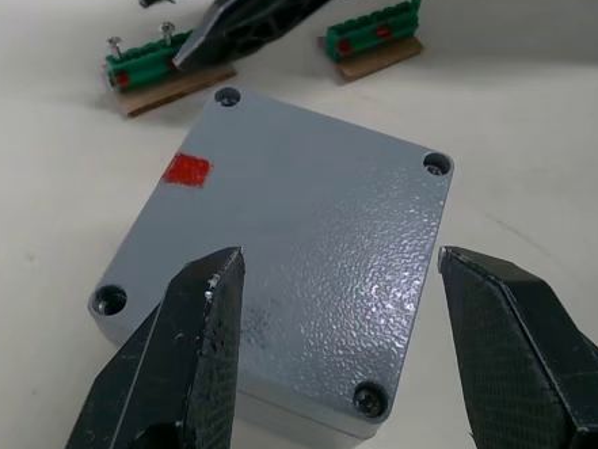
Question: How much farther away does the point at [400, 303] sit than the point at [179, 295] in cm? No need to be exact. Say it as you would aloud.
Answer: five centimetres

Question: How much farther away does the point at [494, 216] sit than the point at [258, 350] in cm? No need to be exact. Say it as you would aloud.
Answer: nine centimetres

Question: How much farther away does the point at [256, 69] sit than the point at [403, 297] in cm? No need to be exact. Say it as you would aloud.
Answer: eleven centimetres

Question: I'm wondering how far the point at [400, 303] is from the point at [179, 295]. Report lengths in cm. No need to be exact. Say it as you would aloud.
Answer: six centimetres

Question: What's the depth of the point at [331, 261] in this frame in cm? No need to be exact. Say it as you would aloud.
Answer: thirteen centimetres

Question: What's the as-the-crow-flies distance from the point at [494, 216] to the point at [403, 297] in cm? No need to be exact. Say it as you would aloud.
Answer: ten centimetres

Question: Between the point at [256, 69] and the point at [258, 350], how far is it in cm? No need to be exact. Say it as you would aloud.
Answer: sixteen centimetres

